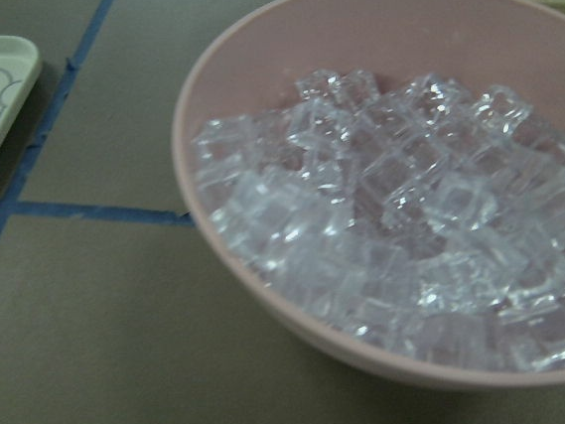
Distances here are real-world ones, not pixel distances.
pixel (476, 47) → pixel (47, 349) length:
26.2cm
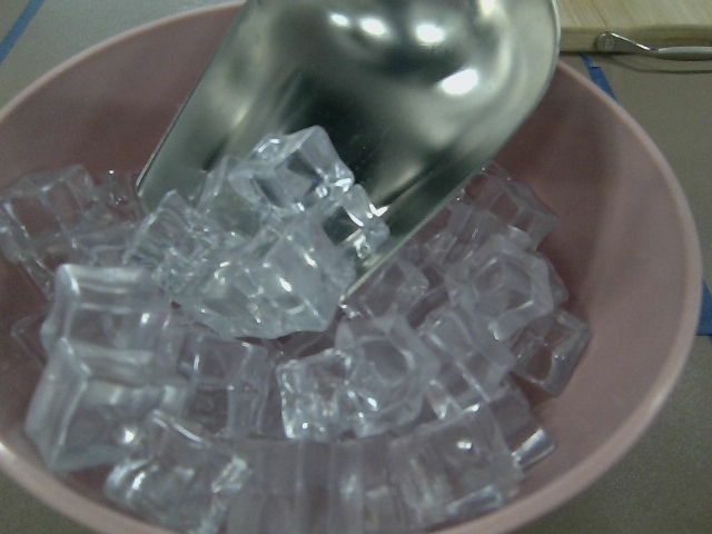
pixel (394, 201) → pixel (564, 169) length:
8.1cm
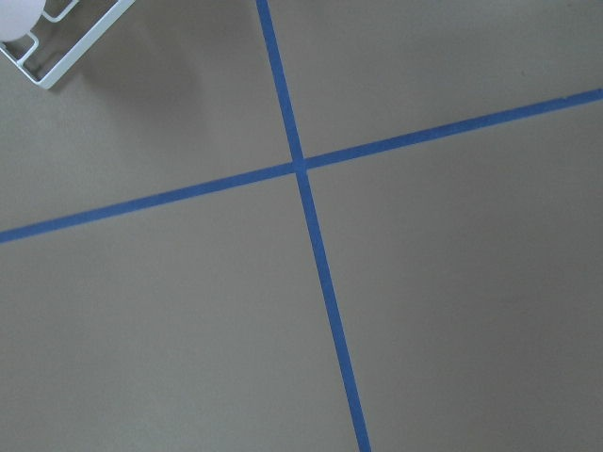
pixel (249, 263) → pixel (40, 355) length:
20.2cm
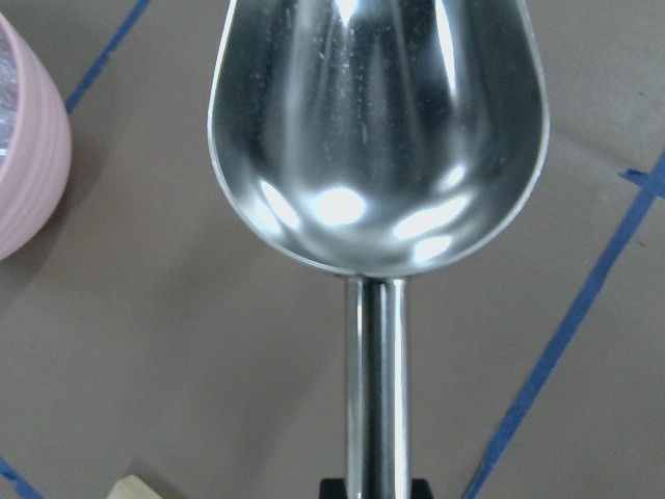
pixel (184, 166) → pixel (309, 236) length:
23.7cm
